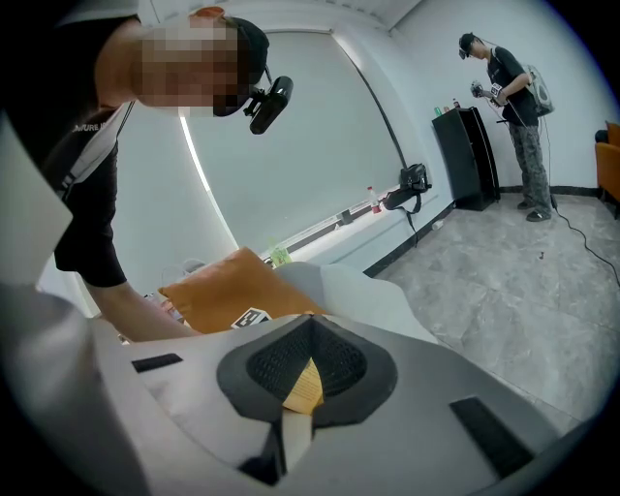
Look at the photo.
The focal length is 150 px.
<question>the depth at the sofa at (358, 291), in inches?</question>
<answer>approx. 23.2 in</answer>
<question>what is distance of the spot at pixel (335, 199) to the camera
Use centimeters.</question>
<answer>approx. 107.6 cm</answer>
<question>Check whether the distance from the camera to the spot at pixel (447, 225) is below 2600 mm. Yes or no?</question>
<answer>yes</answer>
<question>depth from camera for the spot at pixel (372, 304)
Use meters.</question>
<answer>approx. 0.521 m</answer>
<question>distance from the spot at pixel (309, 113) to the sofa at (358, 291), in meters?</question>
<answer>approx. 1.254 m</answer>
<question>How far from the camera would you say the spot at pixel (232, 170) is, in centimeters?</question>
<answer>approx. 81.8 cm</answer>
